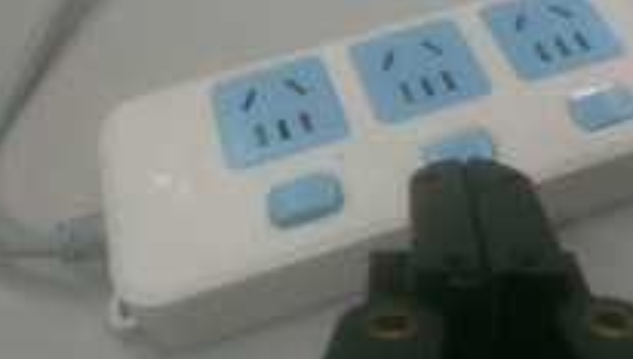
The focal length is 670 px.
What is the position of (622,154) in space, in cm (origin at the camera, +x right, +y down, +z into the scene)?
(8.0, -0.6, 16.5)

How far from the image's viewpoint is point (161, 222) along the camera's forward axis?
176mm

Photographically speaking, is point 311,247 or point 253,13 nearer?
point 311,247

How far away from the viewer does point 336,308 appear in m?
0.19

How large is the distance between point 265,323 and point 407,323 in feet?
0.38

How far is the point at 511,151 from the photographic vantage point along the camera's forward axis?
17.0cm

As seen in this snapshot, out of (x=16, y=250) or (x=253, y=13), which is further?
(x=253, y=13)

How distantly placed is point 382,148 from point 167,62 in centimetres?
11.0

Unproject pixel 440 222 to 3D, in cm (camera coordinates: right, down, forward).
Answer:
(1.7, 0.6, 9.0)

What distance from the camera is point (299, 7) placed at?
260 millimetres

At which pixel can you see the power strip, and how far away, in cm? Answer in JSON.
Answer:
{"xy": [407, 148], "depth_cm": 17.6}

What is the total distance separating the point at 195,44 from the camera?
0.844 feet

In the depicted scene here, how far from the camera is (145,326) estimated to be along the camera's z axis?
174mm

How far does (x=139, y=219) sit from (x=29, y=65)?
110mm

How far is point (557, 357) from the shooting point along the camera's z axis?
0.07m

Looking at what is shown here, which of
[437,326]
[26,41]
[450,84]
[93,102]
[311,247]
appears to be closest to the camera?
[437,326]

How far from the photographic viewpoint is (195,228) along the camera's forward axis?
17.3 cm

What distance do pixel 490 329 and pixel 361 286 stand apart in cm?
10.6
